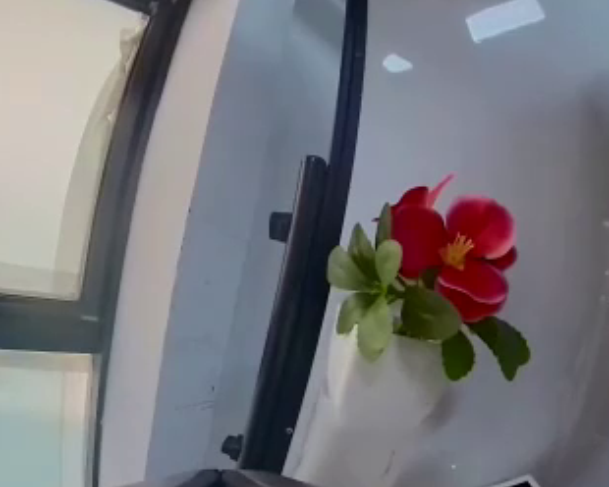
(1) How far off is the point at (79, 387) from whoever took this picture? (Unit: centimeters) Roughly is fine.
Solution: About 49 cm
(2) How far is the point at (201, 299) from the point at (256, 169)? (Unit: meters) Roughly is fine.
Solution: About 0.20 m
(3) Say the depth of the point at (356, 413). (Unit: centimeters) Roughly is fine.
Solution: About 16 cm
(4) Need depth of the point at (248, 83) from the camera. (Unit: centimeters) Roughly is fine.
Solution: About 42 cm
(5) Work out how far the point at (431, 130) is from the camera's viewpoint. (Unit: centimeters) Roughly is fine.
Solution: About 26 cm
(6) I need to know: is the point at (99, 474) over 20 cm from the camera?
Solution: Yes
